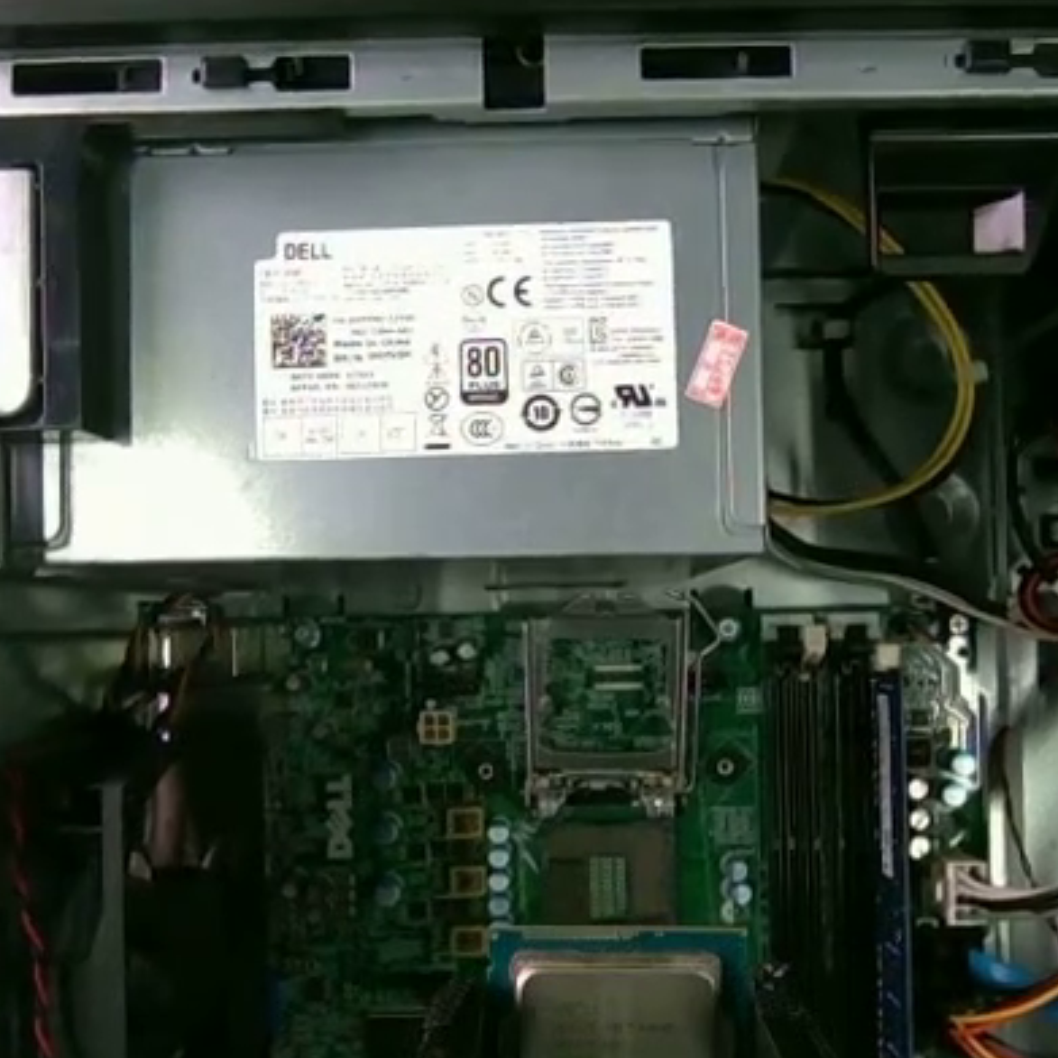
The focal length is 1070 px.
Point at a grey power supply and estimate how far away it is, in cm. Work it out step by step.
Position in the image: (426, 347)
Endpoints: (133, 348), (753, 339)
Apparent span = √((753 - 133)² + (348 - 339)²) = 620 px
True span ≈ 11.5 cm
Distance from the camera = focal length · true span / apparent span = 1070 · 11.5 / 620 = 19.8 cm
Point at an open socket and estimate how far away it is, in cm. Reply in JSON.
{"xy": [612, 875], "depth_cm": 33.4}
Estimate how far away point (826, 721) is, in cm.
33.1
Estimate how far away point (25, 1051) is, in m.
0.19
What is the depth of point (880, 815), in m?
0.31
